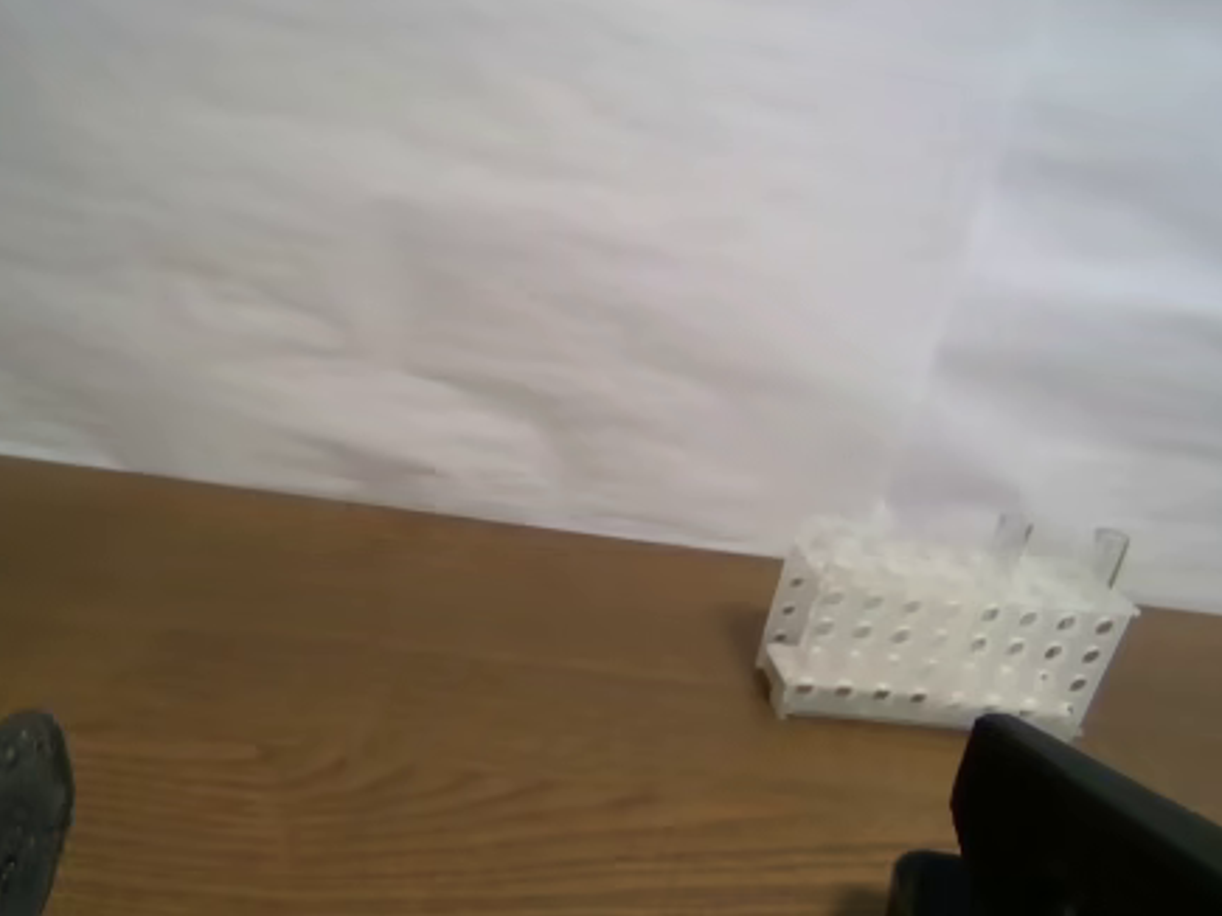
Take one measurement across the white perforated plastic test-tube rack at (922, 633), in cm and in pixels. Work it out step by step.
Actual size ≈ 18.9 cm
Edges: (772, 606), (1122, 634)
Size in pixels = √((1122 − 772)² + (634 − 606)²) = 351 px
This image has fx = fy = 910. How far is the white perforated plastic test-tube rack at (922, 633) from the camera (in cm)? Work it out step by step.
Depth = focal length × actual size ÷ size in pixels = 910 × 18.9 ÷ 351 = 49.0 cm
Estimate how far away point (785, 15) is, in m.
0.535
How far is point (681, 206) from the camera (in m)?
0.580
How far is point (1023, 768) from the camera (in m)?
0.085
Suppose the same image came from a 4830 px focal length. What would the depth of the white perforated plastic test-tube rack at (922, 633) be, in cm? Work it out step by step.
Depth = focal length × actual size ÷ size in pixels = 4830 × 18.9 ÷ 351 = 260.1 cm
